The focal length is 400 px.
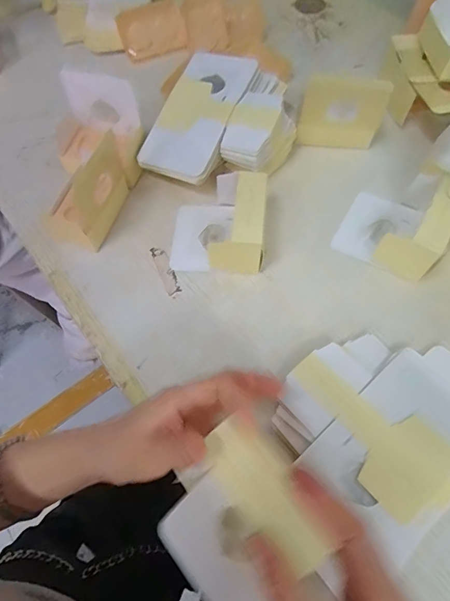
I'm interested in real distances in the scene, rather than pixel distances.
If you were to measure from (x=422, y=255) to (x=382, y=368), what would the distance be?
12.1 centimetres

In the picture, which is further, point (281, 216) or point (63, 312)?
point (63, 312)

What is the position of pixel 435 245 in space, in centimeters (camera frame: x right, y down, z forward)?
(20.9, -5.4, 39.3)

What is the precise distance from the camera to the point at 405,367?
382 mm

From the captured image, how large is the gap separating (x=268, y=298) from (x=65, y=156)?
1.081 ft

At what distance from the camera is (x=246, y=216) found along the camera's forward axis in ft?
1.351

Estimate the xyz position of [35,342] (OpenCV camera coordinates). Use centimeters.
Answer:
(-57.7, 12.7, 120.7)

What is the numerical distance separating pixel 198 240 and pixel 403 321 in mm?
246

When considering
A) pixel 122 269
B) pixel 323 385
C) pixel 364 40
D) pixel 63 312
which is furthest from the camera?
pixel 63 312

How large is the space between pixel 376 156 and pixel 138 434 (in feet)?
1.477

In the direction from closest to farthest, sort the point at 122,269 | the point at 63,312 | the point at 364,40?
1. the point at 122,269
2. the point at 364,40
3. the point at 63,312

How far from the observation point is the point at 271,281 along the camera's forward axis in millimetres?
442

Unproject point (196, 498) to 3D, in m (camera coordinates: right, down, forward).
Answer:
(-0.022, 0.153, 0.306)

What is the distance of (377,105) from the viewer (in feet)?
1.546

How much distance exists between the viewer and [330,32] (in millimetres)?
650

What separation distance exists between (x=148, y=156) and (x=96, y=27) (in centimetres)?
30.6

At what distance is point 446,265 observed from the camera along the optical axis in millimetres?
430

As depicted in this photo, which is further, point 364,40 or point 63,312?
point 63,312

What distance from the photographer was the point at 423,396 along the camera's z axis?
36.8 cm

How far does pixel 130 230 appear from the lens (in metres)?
0.485

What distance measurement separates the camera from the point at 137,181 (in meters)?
0.520

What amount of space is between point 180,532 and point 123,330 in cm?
20.9

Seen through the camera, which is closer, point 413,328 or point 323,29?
point 413,328
